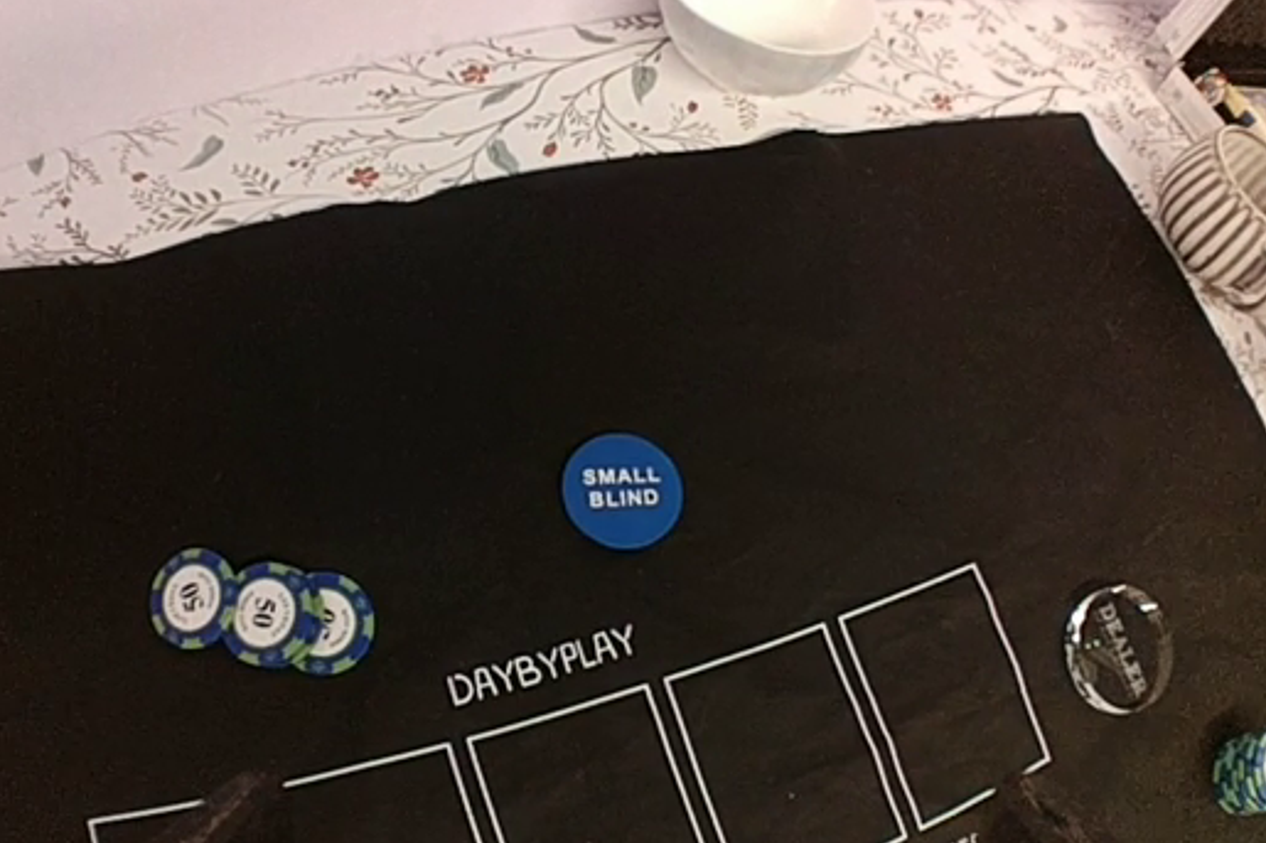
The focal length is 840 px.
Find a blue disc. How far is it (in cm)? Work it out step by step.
Location: (620, 478)
Opposite edges: (579, 447), (664, 533)
Size in the image = sqrt((664 - 579)^2 + (533 - 447)^2) = 121 px
Actual size ≈ 4.9 cm
Distance from the camera = focal length * actual size / size in the image = 840 * 4.9 / 121 = 34.0 cm
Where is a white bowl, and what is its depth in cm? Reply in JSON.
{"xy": [768, 13], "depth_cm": 44.7}
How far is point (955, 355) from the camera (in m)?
0.391
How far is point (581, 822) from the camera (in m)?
0.277
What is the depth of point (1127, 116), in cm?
51.7
